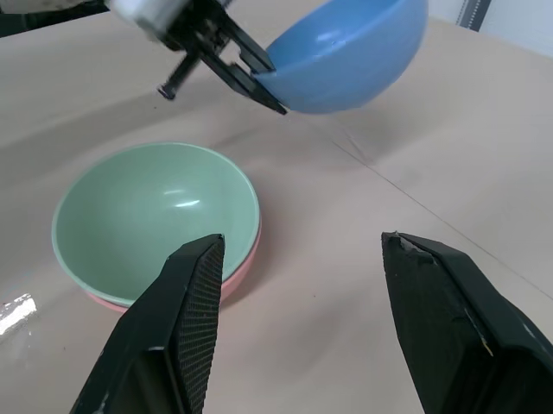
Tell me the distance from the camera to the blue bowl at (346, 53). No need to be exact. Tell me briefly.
Its depth is about 21 cm.
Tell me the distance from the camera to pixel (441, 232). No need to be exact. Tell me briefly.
Its depth is about 31 cm.
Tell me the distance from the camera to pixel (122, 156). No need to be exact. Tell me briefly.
Its depth is about 25 cm.
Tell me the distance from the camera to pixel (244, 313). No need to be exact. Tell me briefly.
Its depth is about 26 cm.
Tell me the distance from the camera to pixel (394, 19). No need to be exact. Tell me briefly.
Its depth is about 20 cm.
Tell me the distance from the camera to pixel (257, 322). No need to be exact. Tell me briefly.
Its depth is about 25 cm.
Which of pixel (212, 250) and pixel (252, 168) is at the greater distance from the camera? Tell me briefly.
Pixel (252, 168), it's more distant.
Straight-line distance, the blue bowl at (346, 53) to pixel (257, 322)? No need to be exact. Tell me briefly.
It comes to 20 cm.
